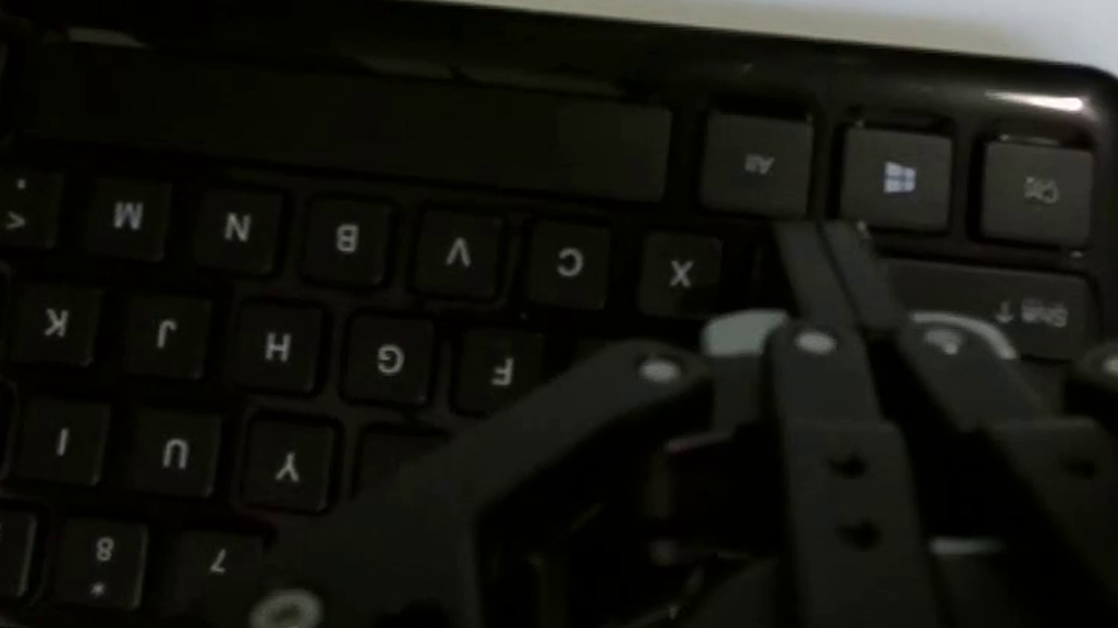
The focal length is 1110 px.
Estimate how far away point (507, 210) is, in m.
0.19
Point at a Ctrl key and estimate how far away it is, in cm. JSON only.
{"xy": [1035, 190], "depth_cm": 18.7}
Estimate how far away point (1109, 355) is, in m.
0.12
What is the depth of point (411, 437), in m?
0.18
